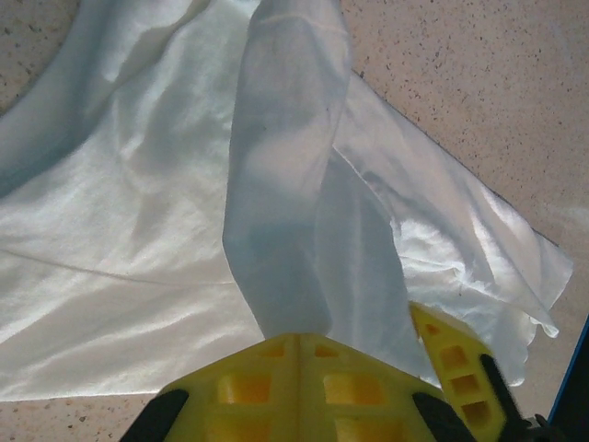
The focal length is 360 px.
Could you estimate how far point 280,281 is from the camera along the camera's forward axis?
0.391ft

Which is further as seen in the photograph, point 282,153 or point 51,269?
point 51,269

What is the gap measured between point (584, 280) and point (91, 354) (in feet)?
2.424

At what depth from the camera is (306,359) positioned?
0.075 m

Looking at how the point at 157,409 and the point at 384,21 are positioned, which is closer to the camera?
the point at 157,409

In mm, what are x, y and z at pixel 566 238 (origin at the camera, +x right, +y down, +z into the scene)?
(402, 27, 524)

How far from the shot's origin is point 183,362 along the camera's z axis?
0.724 feet

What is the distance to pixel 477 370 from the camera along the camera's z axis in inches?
6.11

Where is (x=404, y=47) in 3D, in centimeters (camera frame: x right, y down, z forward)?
(8.3, -13.1, 26.9)

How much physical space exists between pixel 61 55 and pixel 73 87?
13 mm

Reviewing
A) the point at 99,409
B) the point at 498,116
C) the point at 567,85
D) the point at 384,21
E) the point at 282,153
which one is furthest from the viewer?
the point at 567,85

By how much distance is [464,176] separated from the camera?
0.335 metres

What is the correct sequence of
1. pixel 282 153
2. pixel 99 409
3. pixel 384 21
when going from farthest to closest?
pixel 384 21, pixel 99 409, pixel 282 153

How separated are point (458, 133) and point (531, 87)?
13.2cm

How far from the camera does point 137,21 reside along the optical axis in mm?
155

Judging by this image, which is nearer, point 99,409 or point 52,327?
point 52,327

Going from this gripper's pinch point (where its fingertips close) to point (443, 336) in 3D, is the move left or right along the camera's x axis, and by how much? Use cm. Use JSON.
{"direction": "right", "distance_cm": 6.6}

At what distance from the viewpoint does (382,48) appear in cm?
25.8

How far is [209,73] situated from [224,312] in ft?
0.461

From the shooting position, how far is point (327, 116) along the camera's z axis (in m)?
0.145

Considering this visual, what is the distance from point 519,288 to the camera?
1.441ft

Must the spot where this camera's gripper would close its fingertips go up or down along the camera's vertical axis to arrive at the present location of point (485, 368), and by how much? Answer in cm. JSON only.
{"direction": "down", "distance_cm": 3.0}

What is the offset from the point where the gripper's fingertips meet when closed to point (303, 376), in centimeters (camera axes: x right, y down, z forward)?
(0.0, -0.4, -2.4)

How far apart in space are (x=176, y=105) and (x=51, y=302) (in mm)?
111

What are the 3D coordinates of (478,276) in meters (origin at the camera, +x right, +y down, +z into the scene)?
(0.200, 0.061, 0.388)

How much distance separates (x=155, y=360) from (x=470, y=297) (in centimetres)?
33.2

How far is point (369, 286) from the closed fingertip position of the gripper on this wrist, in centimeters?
7.8
